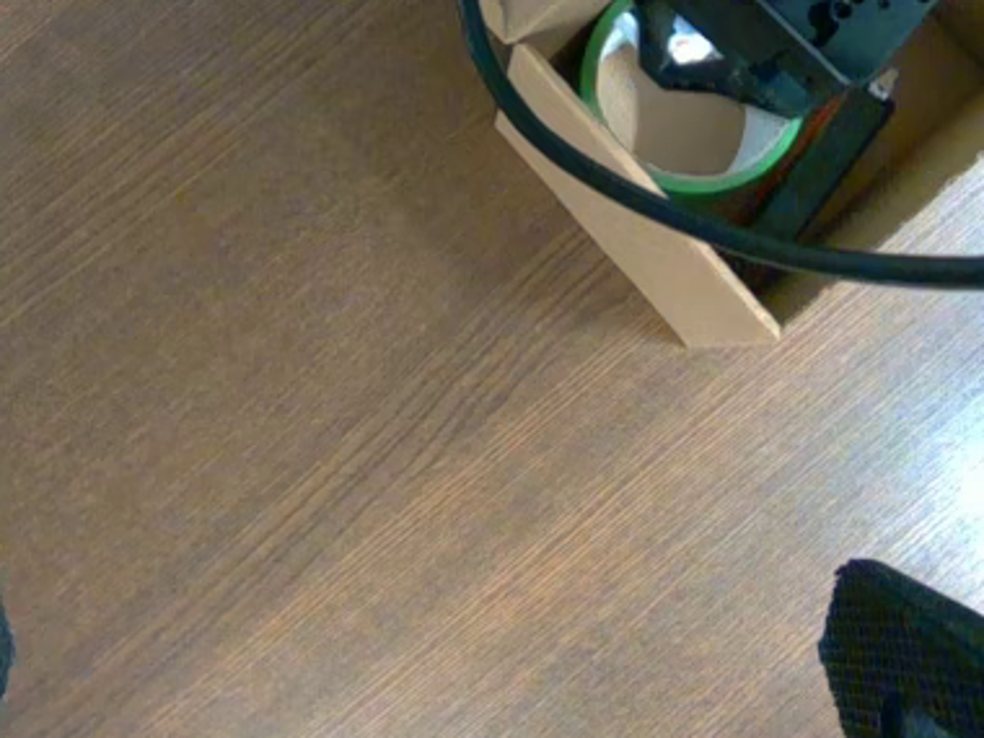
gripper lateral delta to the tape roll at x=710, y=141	125 mm to the right
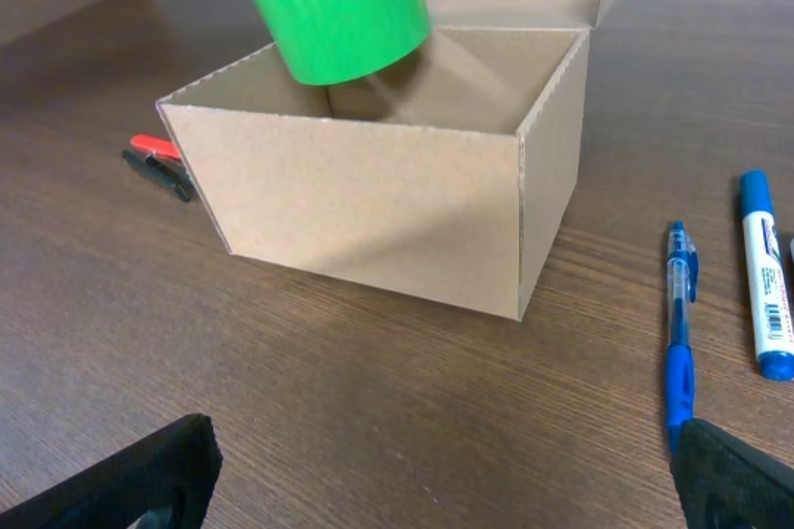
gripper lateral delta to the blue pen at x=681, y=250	129 mm to the right
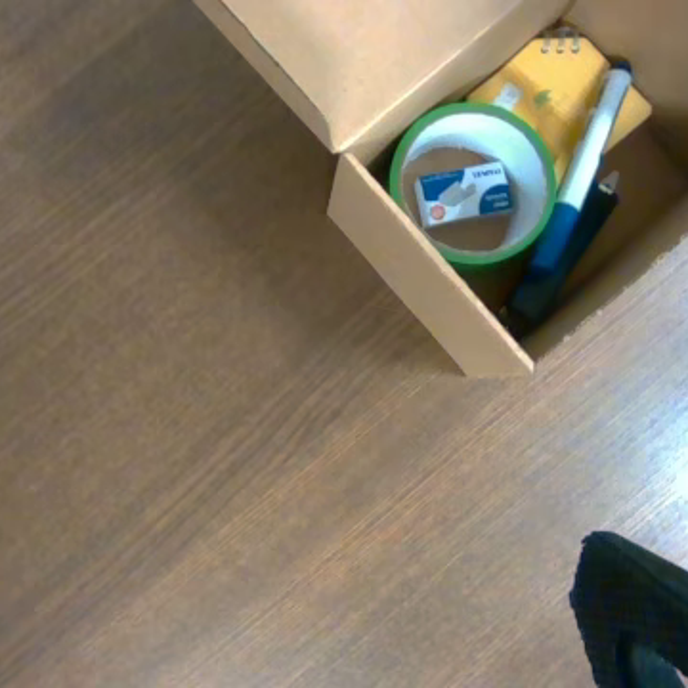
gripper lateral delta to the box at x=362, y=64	38 mm to the right
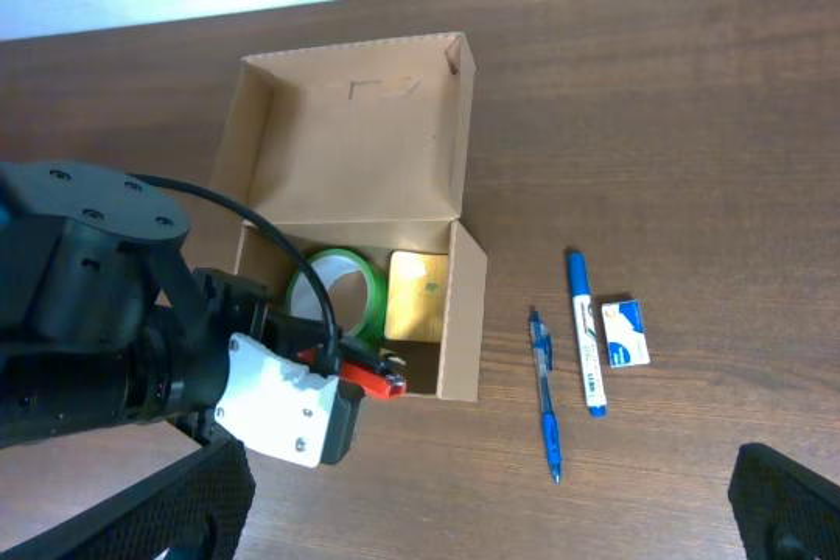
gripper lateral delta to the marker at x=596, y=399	83 mm to the right
